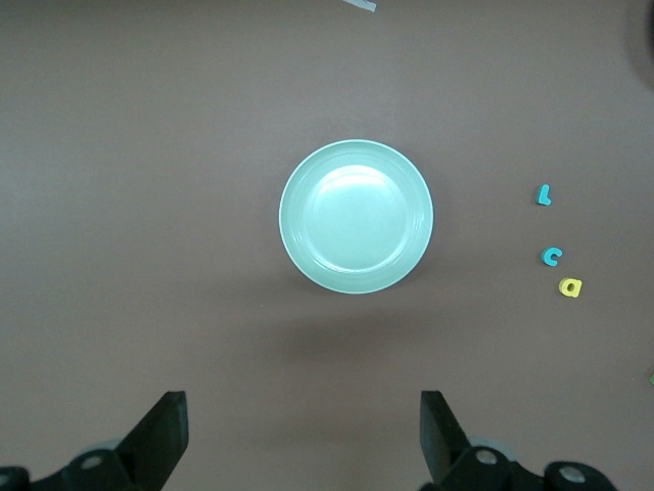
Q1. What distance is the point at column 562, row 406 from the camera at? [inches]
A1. about 22.0 inches

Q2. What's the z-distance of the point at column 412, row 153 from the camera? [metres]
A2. about 0.518 metres

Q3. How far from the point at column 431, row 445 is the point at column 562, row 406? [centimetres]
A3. about 54.0 centimetres

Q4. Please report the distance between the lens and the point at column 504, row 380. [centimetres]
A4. about 55.5 centimetres

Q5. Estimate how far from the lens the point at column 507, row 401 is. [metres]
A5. about 0.559 metres

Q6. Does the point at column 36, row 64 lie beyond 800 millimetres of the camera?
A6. no

